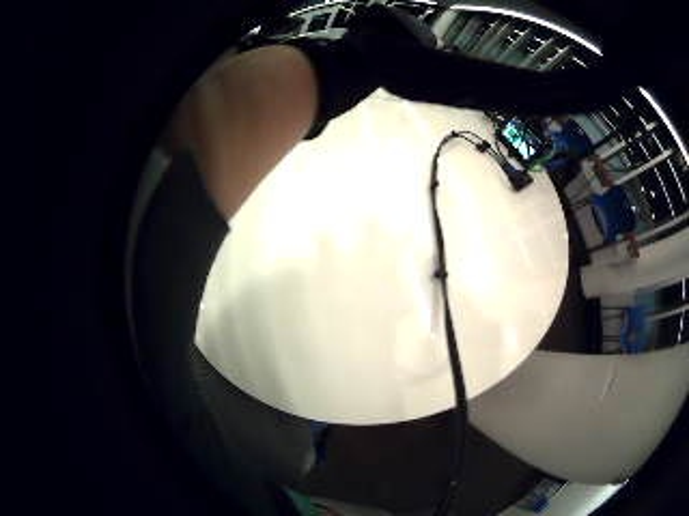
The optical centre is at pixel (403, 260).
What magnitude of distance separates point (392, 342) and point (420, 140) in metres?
0.311

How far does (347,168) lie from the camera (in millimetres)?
206

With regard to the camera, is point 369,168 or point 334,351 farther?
point 369,168

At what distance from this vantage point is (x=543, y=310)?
0.217m

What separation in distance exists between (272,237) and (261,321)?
88 millimetres

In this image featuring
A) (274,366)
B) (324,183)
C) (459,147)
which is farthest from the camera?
(459,147)

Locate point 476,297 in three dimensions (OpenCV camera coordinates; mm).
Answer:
(85, 44, 193)

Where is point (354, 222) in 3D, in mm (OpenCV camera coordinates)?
(-54, -41, 185)

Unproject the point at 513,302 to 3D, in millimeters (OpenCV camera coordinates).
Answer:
(148, 57, 204)

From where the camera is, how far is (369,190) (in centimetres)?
20.3

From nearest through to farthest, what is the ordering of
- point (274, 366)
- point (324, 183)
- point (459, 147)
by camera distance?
point (274, 366) < point (324, 183) < point (459, 147)

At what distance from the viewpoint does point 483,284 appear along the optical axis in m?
0.201

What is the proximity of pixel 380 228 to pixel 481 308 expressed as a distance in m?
0.148

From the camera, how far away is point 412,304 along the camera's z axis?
0.557ft

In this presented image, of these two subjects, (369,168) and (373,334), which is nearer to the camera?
(373,334)

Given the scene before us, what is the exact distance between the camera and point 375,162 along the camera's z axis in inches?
8.72

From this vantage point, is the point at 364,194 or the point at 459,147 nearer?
the point at 364,194

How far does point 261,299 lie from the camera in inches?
5.23

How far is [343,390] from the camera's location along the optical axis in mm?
126

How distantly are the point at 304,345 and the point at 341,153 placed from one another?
0.797 feet

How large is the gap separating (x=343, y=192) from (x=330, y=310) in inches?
5.32

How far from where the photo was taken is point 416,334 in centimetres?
16.0

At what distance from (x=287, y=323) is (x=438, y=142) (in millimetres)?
354
